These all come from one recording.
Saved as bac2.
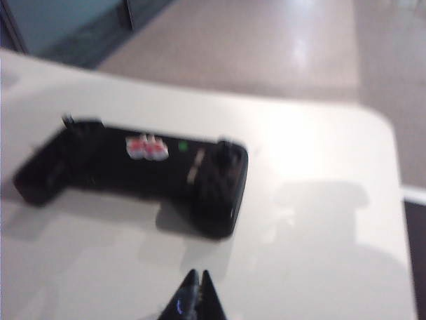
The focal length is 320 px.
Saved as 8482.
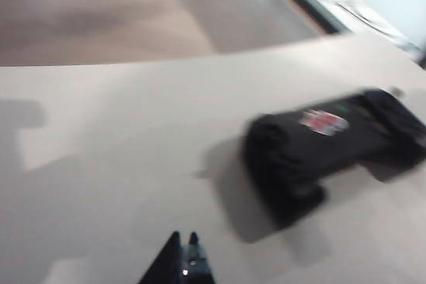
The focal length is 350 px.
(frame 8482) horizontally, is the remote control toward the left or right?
right
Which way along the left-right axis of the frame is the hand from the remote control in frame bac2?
right
